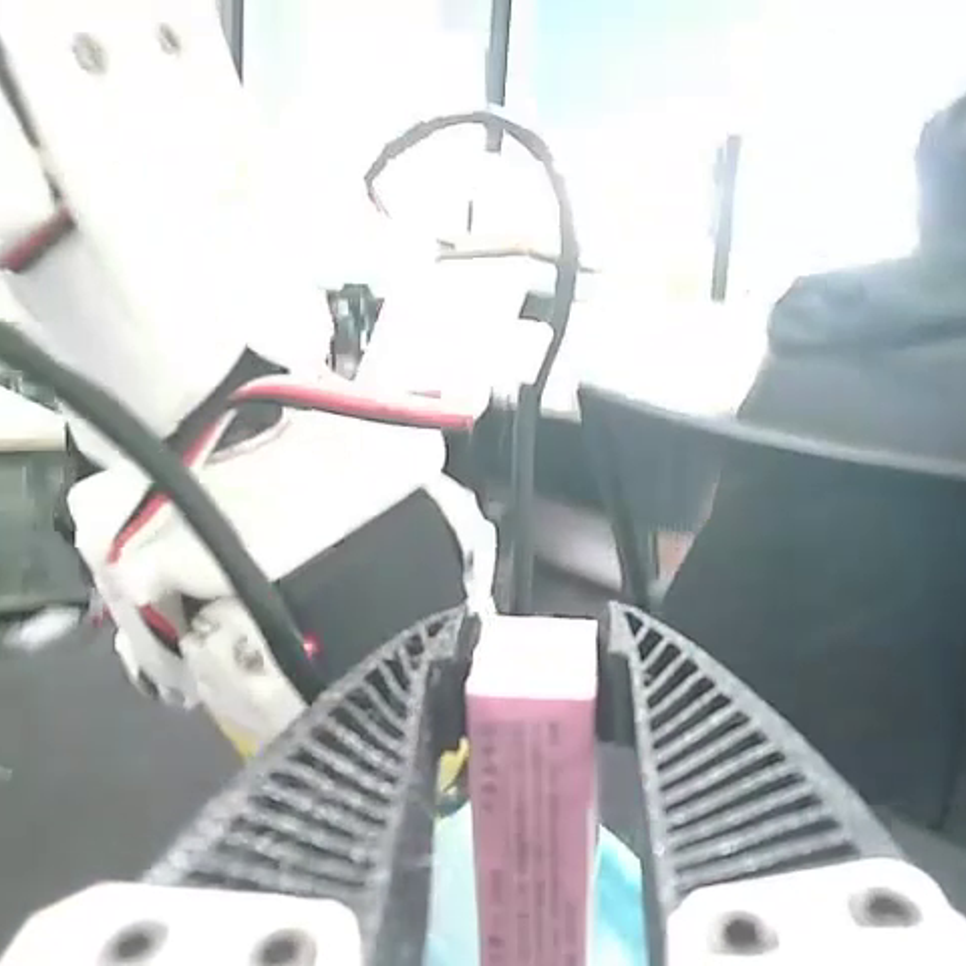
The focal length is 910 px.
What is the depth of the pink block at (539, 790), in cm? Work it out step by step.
Actual span ≈ 1.8 cm
Edge pixels: (469, 790), (596, 790)
Span in pixels = 596 - 469 = 127 px
Distance from the camera = focal length * actual span / span in pixels = 910 * 1.8 / 127 = 12.9 cm
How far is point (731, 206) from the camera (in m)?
2.733
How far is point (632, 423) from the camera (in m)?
0.865
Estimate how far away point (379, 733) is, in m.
0.103
